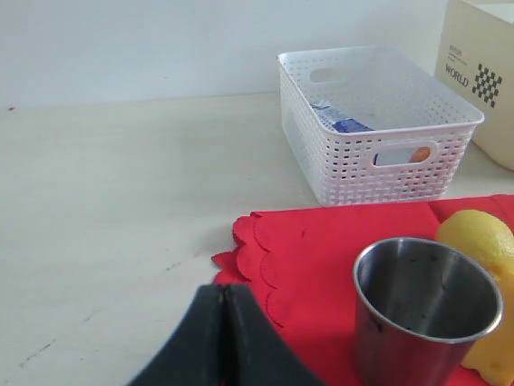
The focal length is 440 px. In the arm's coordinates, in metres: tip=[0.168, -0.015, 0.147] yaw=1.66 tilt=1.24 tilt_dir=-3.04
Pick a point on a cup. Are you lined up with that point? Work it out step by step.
Cup: at (428, 300)
Going straight down, the gripper lands: below the picture
Gap right in the picture ≈ 0.126 m
Gap up in the picture ≈ 0.110 m
Picture right, in the arm's axes = (cos(yaw), sin(yaw)) = (cos(1.66), sin(1.66)) = (-0.089, 0.996)
Picture up, in the arm's axes = (-sin(yaw), cos(yaw)) = (-0.996, -0.089)
Move = gap right * picture right + gap up * picture up = 0.126 * (-0.089, 0.996) + 0.110 * (-0.996, -0.089) = (-0.121, 0.116) m
Goal = tip + move = (0.168, -0.015) + (-0.121, 0.116) = (0.047, 0.101) m
Distance to move = sqrt((-0.121)^2 + 0.116^2) = 0.168 m
Lined up (within 0.02 m)? 0.168 >= 0.02, so no
